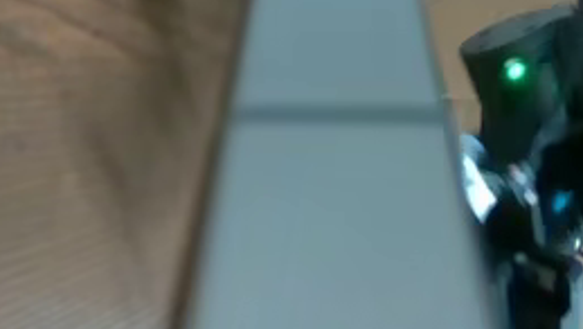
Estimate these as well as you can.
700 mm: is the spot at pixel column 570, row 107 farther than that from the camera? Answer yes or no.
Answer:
No.
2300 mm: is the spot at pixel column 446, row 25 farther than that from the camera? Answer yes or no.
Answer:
No.
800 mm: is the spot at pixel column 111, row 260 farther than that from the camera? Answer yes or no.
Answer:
No.
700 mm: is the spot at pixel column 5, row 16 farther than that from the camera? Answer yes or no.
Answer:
No.
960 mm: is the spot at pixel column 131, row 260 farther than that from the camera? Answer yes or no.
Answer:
No.
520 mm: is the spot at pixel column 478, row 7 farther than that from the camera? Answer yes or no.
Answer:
Yes.
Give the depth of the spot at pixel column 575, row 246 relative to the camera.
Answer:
365 mm.
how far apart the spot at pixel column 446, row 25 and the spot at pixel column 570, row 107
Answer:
709 mm.
